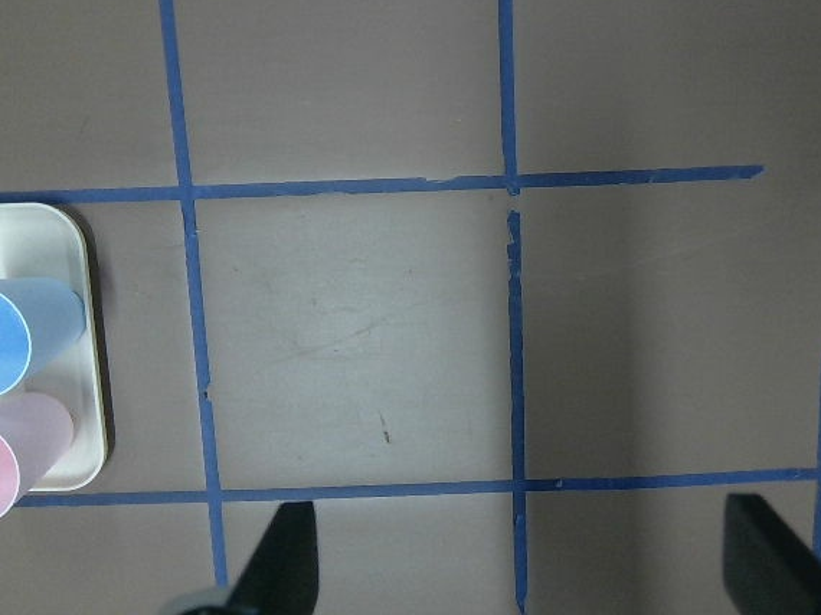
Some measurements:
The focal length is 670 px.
The left/right displacement of the cup seen at (43, 320) relative to the tool tip is 0.304 meters left.
For the fingertips to be even with the cup seen at (43, 320), the arm must advance 0.301 meters.
